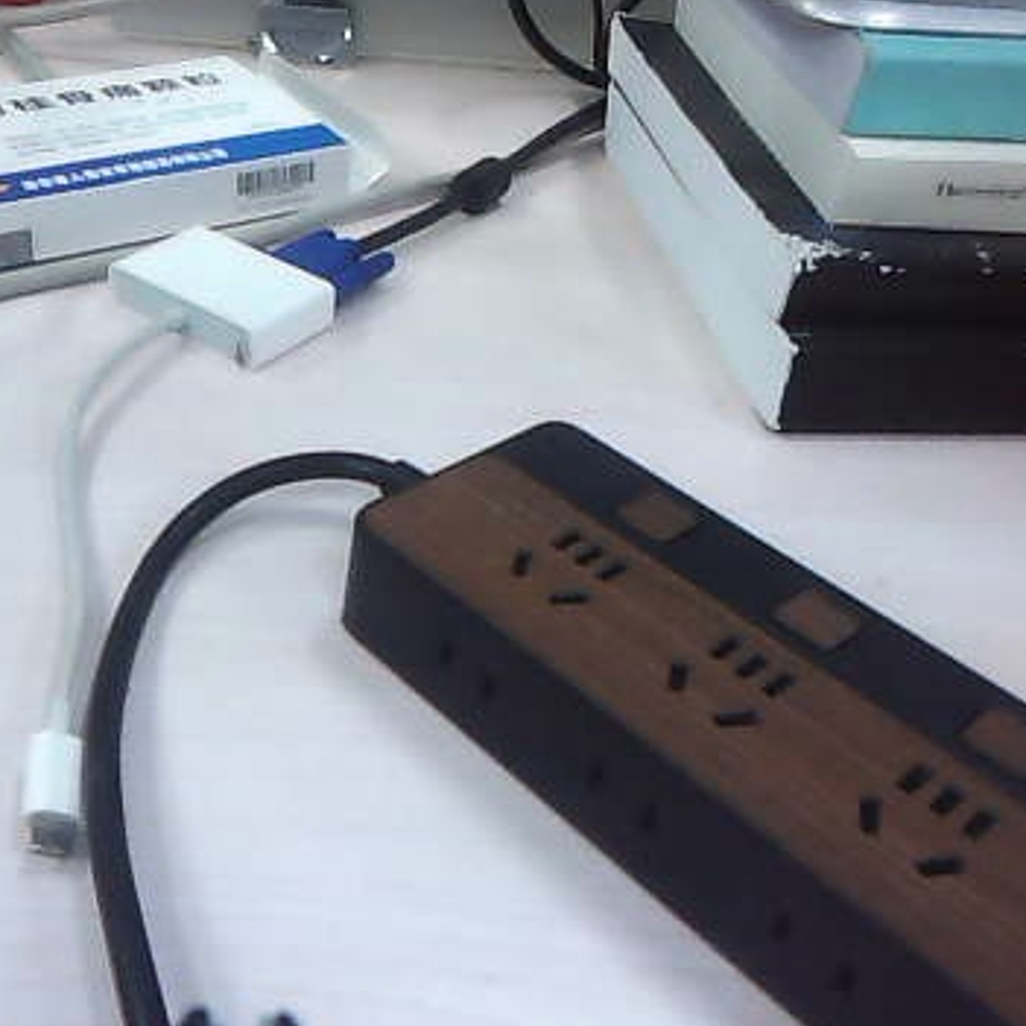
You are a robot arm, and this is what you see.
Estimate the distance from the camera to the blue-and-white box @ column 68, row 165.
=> Estimated at 45.1 centimetres.
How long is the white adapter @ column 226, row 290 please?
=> I'd put the white adapter @ column 226, row 290 at 6.3 centimetres.
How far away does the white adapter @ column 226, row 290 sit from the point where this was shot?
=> Depth: 40.5 centimetres.
